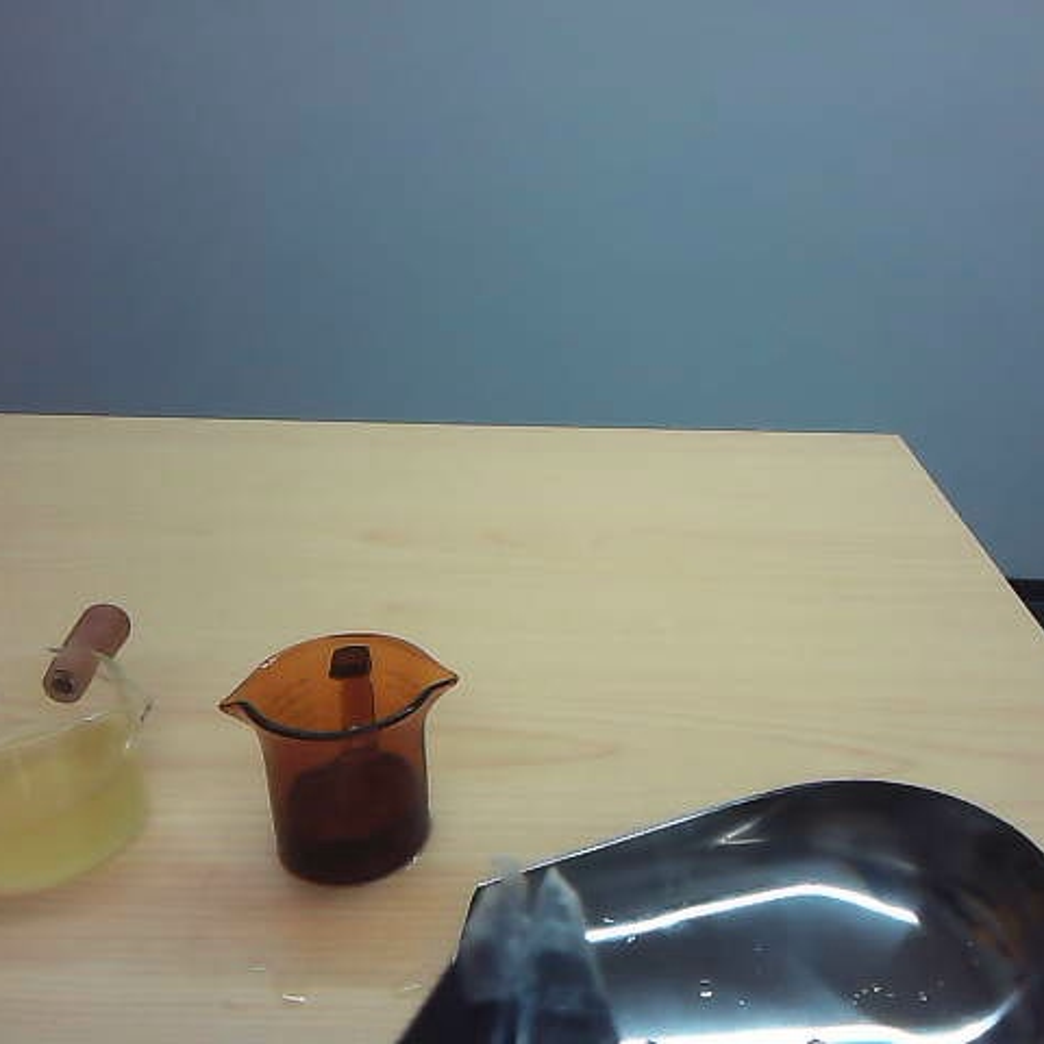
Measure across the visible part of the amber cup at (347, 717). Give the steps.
Real size ≈ 8.2 cm
Edges: (315, 638), (406, 864)
Size in the image = √((406 − 315)² + (864 − 638)²) = 244 px
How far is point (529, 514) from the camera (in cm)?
59.0
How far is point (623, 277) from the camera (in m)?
1.765
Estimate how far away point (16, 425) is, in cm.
69.9
